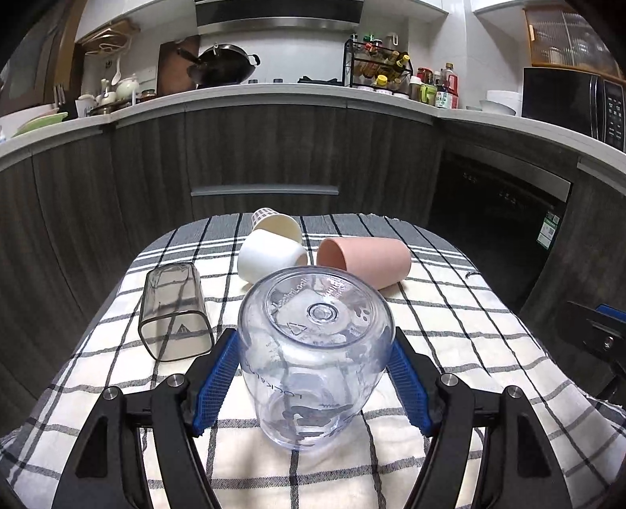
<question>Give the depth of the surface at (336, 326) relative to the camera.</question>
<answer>3.4 inches</answer>
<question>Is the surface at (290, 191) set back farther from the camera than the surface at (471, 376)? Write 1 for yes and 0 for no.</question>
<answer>1</answer>
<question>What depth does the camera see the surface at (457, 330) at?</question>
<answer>9.6 inches</answer>
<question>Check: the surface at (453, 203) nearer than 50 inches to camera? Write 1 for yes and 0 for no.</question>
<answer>1</answer>
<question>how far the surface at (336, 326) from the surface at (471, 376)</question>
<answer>7.9 inches</answer>
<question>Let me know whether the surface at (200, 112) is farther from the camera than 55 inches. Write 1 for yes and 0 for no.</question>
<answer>0</answer>
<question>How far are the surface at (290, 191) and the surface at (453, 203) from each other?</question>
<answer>23.8 inches</answer>
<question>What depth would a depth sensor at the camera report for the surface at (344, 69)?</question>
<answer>42.6 inches</answer>
